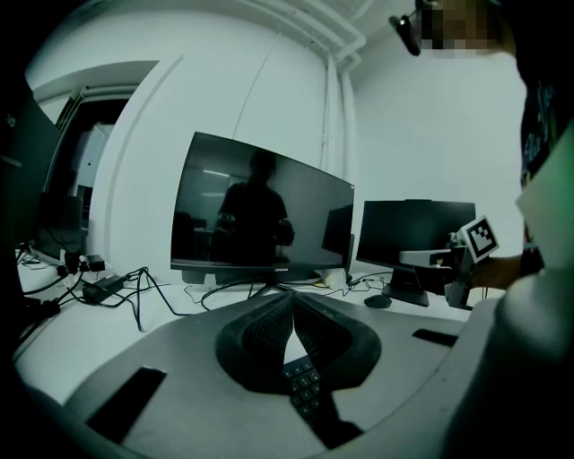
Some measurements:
**Question:** How far off is the surface at column 175, row 265 from the surface at column 248, row 157? Round it.
**Answer:** 0.34 m

**Question:** Depth estimate for the dark monitor near column 261, row 211, please. Round it.
**Answer:** 0.37 m

**Question:** How far off is the surface at column 388, row 138 from whoever took this picture? Round it.
**Answer:** 0.79 m

**Question:** I want the one farther from the camera, the surface at column 215, row 291 or the surface at column 247, row 118.
**Answer:** the surface at column 247, row 118

**Question:** Is the surface at column 266, row 184 or the surface at column 329, row 147 the nearer one?
**Answer:** the surface at column 266, row 184

**Question:** Of the surface at column 175, row 265 and the surface at column 248, row 157, which one is farther from the camera?
**Answer:** the surface at column 248, row 157

**Question:** Kindly provide the distance between the surface at column 215, row 291 and the dark monitor near column 261, row 211. Round it.
**Answer:** 0.30 m

**Question:** How long would a straight line from the surface at column 266, row 184 to the surface at column 329, row 147 be? Round it.
**Answer:** 0.54 m

